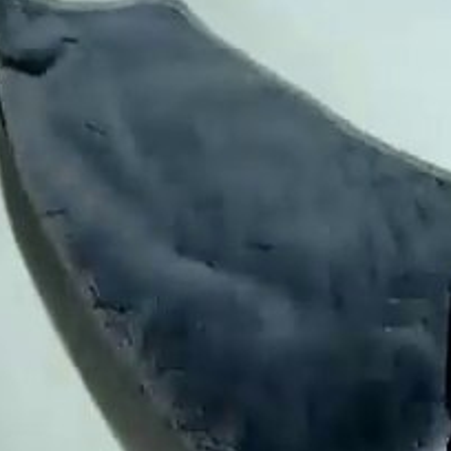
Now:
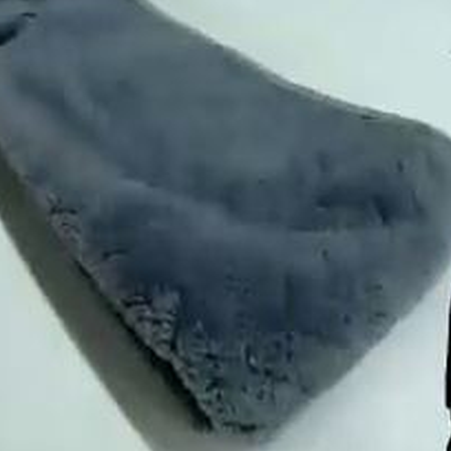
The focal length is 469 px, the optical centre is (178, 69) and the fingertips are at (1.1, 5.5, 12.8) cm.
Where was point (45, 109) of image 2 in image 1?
[86, 161]
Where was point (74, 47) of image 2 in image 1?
[118, 77]
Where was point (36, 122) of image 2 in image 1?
[76, 181]
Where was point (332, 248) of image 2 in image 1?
[405, 350]
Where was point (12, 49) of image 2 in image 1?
[49, 81]
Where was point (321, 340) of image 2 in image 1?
out of view
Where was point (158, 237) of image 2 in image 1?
[218, 339]
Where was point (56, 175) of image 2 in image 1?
[101, 252]
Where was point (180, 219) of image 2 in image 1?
[242, 312]
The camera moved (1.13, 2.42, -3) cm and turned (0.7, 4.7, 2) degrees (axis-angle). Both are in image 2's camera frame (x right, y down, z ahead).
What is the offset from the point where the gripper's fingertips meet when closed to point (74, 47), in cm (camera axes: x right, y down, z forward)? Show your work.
Same point in image 1: (118, 77)
Lens distortion: small
With the camera's turn undone = (118, 77) rotated by (-0.7, -4.7, -2) degrees = (79, 86)
Shift in y = 86 − 47 = 39 px
Pixels from centre = 86 − 69 = 17 px
Depth = (focal length × move down − pixels from centre × move ahead) / shift = (469 × 2.42 − 17 × (-3)) / 39 = (1134.98 − (-51)) / 39 = 1185.98 / 39 = 30.4 cm
Right of the camera = (x − centre x) × depth / focal length = (74 − 178) × 30.4 / 469 = -6.7 cm
Down from the camera = (y − centre y) × depth / focal length = (47 − 69) × 30.4 / 469 = -1.4 cm
From the fingertips = (right, down, depth) − fingertips = (-6.7, -1.4, 30.4) − (1.1, 5.5, 12.8) = (-7.8, -6.9, 17.6) cm
If I closed now, would that point be between the fingertips? no
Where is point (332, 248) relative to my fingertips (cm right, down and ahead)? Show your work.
Same point in image 1: (405, 350)
Lens distortion: too large to triangulate
Depth by eye ≈ 14.3 cm
Right of the camera ≈ 5.2 cm
Down from the camera ≈ 6.0 cm
From the fingertips = (right, down, depth) − fingertips = (5.2, 6.0, 14.3) − (1.1, 5.5, 12.8) = (4.1, 0.5, 1.5) cm
If I closed now, would that point be between the fingertips? no
